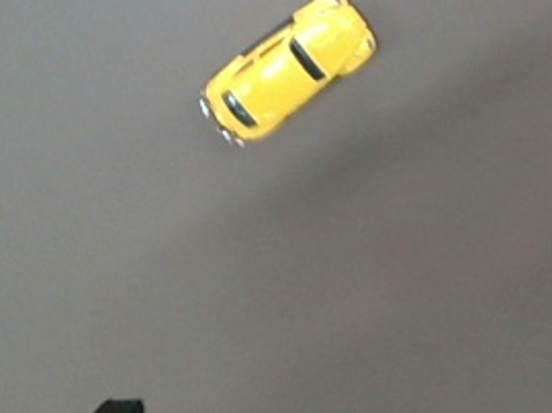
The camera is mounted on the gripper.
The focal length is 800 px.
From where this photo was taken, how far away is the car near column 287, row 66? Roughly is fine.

458 mm.

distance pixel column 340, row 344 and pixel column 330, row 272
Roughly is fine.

54 mm.

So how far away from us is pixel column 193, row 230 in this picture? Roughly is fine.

538 mm.

